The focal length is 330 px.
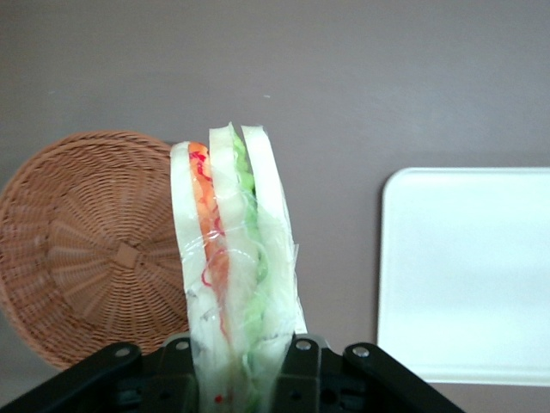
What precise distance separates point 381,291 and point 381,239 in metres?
0.06

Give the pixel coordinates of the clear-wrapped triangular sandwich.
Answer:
(233, 257)

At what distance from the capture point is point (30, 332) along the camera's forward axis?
0.39 meters

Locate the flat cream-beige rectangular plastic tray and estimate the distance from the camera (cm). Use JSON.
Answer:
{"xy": [468, 275], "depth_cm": 40.4}

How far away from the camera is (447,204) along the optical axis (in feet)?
1.30

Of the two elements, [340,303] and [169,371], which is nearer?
[169,371]

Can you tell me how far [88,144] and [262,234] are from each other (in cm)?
31.0

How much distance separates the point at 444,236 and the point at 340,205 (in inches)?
5.12

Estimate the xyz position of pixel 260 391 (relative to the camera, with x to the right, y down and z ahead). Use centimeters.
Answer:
(-0.5, 5.6, 10.3)

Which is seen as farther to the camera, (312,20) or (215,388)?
(312,20)

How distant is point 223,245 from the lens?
12.9 centimetres

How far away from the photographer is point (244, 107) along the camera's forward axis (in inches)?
15.69

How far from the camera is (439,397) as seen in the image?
0.09 metres

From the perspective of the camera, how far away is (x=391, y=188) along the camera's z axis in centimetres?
39.6

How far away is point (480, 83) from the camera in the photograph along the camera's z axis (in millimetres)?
382

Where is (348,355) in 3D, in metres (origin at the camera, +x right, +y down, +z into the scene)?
(0.024, 0.049, 0.112)

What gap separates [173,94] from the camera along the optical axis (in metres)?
0.40

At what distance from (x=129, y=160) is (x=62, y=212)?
11.4cm
